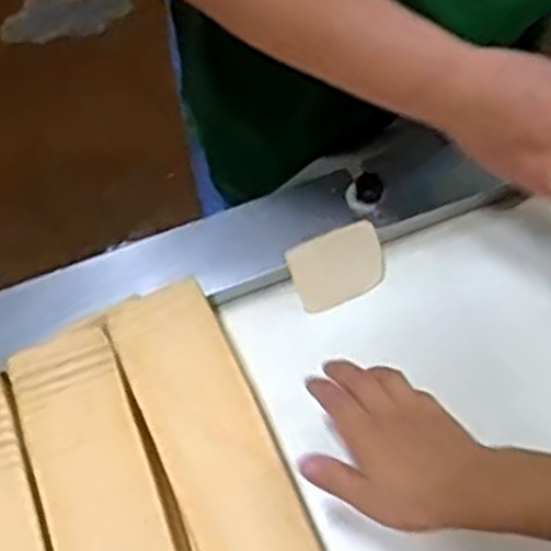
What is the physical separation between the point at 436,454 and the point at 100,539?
0.232 meters

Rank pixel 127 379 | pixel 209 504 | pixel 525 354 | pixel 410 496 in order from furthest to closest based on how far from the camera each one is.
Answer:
pixel 525 354, pixel 127 379, pixel 209 504, pixel 410 496

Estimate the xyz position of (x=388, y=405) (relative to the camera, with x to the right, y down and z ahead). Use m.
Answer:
(0.074, 0.086, 0.560)

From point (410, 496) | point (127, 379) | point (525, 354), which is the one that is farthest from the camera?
point (525, 354)

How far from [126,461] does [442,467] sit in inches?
8.76

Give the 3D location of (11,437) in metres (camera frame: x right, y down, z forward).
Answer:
(-0.185, 0.115, 0.621)

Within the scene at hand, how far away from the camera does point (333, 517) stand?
61.6 cm

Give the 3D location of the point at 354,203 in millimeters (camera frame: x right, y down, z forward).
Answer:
(68, -60, 741)

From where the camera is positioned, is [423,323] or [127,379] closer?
[127,379]

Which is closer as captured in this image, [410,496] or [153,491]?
[410,496]

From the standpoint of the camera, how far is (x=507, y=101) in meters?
0.559

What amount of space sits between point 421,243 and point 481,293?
65 millimetres

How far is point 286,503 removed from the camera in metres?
0.564

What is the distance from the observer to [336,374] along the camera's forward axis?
0.605 metres

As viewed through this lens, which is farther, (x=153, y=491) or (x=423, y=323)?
(x=423, y=323)

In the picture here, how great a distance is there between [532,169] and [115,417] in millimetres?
336

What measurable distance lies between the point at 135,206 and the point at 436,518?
61.70 inches

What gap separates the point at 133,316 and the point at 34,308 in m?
0.116

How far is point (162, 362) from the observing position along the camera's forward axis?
0.633 metres

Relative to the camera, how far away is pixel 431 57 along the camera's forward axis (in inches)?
22.00

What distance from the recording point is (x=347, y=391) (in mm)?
579

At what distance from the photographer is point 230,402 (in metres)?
0.606

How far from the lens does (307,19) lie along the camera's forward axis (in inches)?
22.43
